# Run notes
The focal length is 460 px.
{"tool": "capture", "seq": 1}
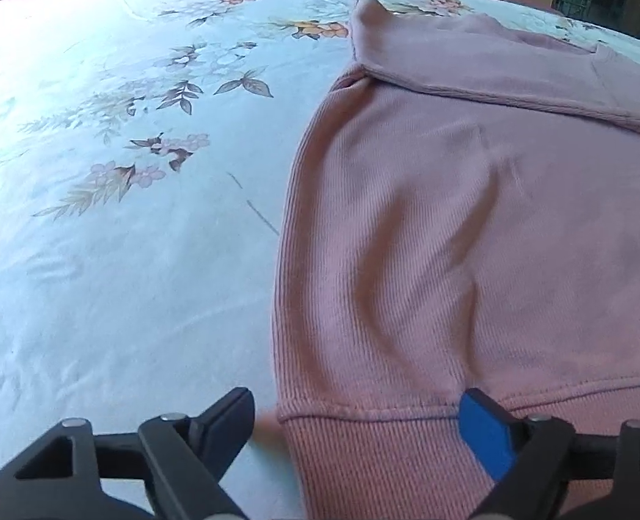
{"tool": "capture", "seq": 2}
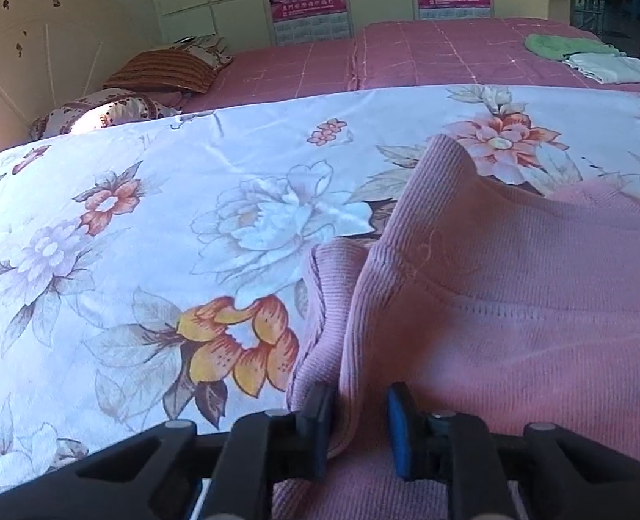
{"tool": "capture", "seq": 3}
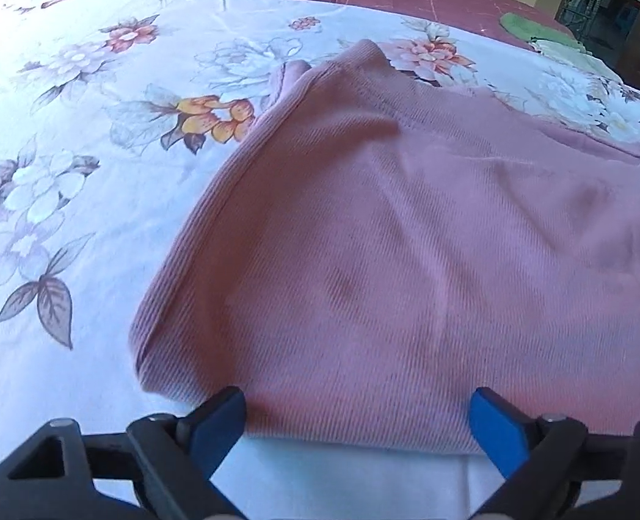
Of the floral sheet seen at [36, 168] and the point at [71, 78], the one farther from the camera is the point at [71, 78].
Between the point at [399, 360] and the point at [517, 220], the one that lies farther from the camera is the point at [517, 220].
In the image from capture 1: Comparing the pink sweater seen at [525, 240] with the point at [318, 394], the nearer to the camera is the point at [318, 394].
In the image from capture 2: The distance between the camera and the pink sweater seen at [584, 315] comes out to 15.3 cm.
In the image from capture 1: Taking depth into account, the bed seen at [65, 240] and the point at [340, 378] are 16.4 cm apart.
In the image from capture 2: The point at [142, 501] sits 6.2 cm from the camera.
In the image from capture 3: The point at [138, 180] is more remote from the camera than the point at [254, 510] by 10.8 cm.
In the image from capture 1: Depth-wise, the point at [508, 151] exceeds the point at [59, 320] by 9.5 cm.
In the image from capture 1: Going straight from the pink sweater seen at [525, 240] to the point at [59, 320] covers 23.1 cm.
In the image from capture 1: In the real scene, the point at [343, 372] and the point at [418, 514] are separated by 5.9 cm, point to point.
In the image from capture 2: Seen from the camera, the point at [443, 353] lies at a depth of 15.6 cm.
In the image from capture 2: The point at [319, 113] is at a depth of 35.5 cm.
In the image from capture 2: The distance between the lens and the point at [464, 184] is 18.4 cm.
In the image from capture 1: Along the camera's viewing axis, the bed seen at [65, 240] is 21.7 cm out.
